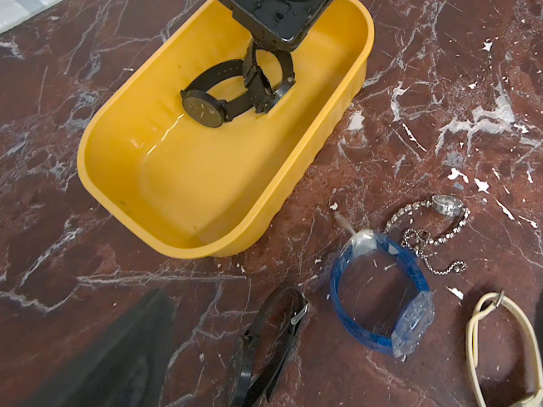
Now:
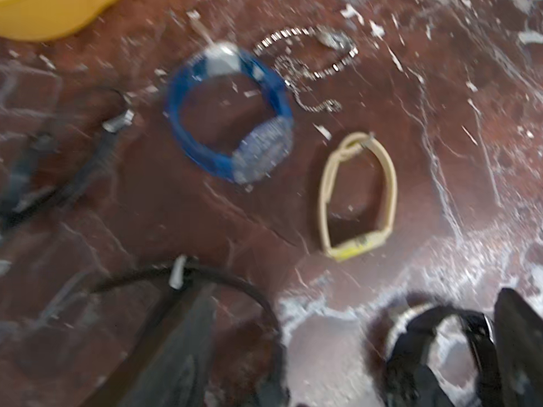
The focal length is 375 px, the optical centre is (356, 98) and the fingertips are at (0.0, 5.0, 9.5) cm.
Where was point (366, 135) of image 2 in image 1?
[497, 294]
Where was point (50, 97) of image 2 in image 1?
[246, 297]
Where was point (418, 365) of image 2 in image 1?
out of view
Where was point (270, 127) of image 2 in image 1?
[415, 305]
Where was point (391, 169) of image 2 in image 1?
[528, 324]
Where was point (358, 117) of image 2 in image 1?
[484, 273]
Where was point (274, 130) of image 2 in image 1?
[419, 307]
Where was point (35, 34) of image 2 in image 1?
[235, 251]
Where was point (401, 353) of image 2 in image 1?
out of view
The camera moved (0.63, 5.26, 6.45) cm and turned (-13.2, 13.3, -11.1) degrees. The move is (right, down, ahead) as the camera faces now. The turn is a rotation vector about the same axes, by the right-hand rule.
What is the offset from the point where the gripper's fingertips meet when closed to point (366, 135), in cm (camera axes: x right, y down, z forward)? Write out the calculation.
In image 1: (497, 294)
Lens distortion: small, but non-square pixels can throw off triangulation
Estimated depth ≈ 23.7 cm
Right of the camera = (x − centre x) × depth ÷ focal length = (366 − 356) × 23.7 ÷ 375 = 0.6 cm
Down from the camera = (y − centre y) × depth ÷ focal length = (135 − 98) × 23.7 ÷ 375 = 2.3 cm
Offset = (right, down, depth) − fingertips = (0.6, 2.3, 23.7) − (0.0, 5.0, 9.5) = (0.6, -2.7, 14.2) cm
Would closing now pinch that exact spot? no
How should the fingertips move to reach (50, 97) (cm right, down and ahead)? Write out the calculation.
In image 1: (246, 297)
Lens distortion: small, but non-square pixels can throw off triangulation
Estimated depth ≈ 21.8 cm
Right of the camera = (x − centre x) × depth ÷ focal length = (50 − 356) × 21.8 ÷ 375 = -17.8 cm
Down from the camera = (y − centre y) × depth ÷ focal length = (97 − 98) × 21.8 ÷ 375 = -0.1 cm
Offset = (right, down, depth) − fingertips = (-17.8, -0.1, 21.8) − (0.0, 5.0, 9.5) = (-17.8, -5.1, 12.3) cm
Would closing now pinch that exact spot? no
